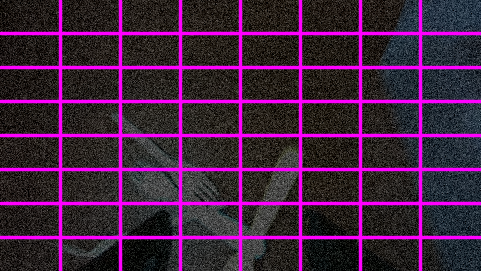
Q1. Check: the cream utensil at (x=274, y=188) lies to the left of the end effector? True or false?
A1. false

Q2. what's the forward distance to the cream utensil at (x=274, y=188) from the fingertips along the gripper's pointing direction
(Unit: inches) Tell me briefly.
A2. Something like 4.6 inches.

